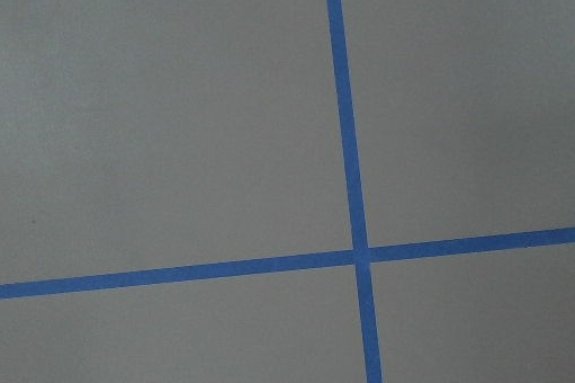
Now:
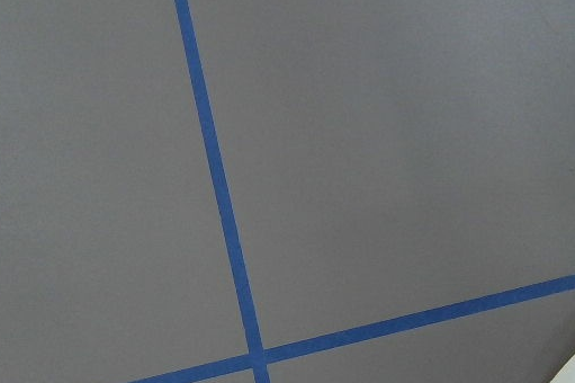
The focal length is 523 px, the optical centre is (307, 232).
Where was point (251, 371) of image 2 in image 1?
[353, 267]
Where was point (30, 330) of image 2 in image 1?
[141, 199]
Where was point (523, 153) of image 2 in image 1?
out of view
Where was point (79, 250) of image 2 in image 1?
[193, 125]
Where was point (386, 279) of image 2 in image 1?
[508, 192]
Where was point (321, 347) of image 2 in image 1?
[428, 253]
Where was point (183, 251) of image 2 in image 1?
[297, 138]
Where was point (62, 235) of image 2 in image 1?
[177, 109]
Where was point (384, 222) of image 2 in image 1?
[514, 130]
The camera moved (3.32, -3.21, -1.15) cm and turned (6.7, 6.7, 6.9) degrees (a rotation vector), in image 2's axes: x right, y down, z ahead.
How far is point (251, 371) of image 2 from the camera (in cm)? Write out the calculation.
Match in image 1: (353, 267)
Lens distortion: small
With the camera's turn undone = (353, 267) rotated by (-6.7, -6.7, -6.9) degrees = (300, 327)
Shift in x = 300 - 251 = 49 px
Pixels from centre = 300 - 307 = -7 px
Depth = (focal length * move right - pixels from centre * move ahead) / shift = (523 * 3.32 - (-7) * (-1.15)) / 49 = (1736.36 - 8.05) / 49 = 1728.31 / 49 = 35.3 cm
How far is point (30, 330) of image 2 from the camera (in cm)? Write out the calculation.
Match in image 1: (141, 199)
Lens distortion: small
With the camera's turn undone = (141, 199) rotated by (-6.7, -6.7, -6.9) degrees = (71, 285)
Shift in y = 285 - 330 = -45 px
Pixels from centre = 285 - 232 = 53 px
Depth = (focal length * move down - pixels from centre * move ahead) / shift = (523 * (-3.21) - 53 * (-1.15)) / (-45) = (-1678.83 - (-60.95)) / (-45) = -1617.88 / (-45) = 36.0 cm
